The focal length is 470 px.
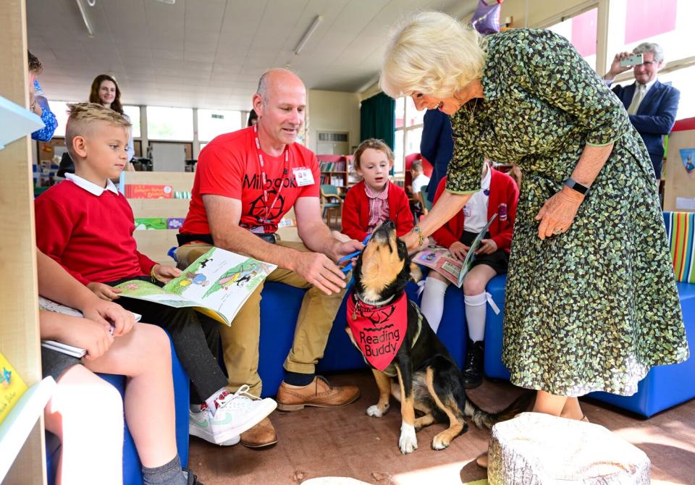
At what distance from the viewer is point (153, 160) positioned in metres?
5.78

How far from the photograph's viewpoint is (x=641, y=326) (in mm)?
1395

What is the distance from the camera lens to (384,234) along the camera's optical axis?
167 centimetres

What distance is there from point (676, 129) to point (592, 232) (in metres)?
2.62

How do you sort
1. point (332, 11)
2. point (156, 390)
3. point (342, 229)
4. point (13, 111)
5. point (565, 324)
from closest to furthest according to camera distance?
point (13, 111) → point (156, 390) → point (565, 324) → point (342, 229) → point (332, 11)

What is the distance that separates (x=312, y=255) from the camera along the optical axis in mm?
1604

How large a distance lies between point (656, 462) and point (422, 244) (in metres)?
1.06

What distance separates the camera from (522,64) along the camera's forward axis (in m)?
1.23

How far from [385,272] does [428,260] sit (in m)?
0.71

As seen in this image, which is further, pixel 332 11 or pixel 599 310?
pixel 332 11

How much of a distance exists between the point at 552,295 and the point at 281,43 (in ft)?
28.5

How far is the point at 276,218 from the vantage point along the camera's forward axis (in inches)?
83.0

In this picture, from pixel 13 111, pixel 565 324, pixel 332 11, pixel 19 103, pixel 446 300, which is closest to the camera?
pixel 13 111

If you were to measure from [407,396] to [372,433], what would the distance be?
220mm

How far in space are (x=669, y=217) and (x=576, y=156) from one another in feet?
3.76

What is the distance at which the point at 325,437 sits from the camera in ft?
5.71

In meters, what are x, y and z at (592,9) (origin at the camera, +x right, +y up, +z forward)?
(2.98, 2.83, 5.65)

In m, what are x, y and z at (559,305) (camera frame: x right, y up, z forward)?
(0.61, -0.18, 1.33)

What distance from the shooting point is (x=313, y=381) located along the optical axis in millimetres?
2006

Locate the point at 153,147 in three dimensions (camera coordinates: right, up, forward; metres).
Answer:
(-2.46, 1.21, 5.89)

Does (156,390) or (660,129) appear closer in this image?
(156,390)

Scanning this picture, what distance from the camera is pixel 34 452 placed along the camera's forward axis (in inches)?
29.8

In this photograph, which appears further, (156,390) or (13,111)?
(156,390)
